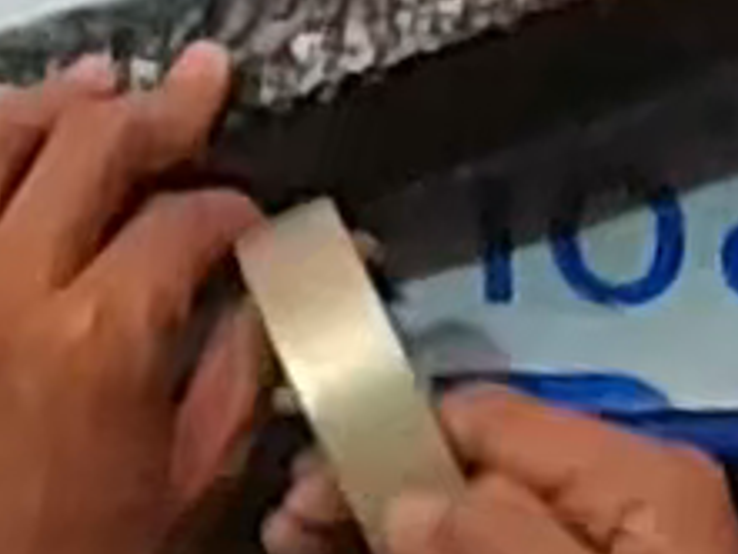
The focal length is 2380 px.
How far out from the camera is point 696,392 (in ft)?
2.137

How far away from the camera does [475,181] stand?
25.06 inches

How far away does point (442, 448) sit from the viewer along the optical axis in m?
0.513

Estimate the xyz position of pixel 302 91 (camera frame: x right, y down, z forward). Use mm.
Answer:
(-16, -45, 573)

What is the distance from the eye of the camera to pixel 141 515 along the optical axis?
0.515 meters

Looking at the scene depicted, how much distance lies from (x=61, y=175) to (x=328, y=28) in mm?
91

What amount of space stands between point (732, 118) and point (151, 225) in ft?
0.643

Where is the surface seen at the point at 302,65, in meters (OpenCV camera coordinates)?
(-0.016, -0.051, 0.575)

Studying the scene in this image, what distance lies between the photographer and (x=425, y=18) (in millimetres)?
577

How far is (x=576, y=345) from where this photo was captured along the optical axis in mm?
649

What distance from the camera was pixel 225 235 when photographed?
0.542 m

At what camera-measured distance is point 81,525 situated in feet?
1.670

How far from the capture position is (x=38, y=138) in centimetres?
52.9

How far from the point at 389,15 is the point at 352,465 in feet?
0.409

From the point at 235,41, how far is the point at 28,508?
13.5cm

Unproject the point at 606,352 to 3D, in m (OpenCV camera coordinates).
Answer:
(0.064, 0.020, 0.650)

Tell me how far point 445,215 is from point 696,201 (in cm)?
7.1
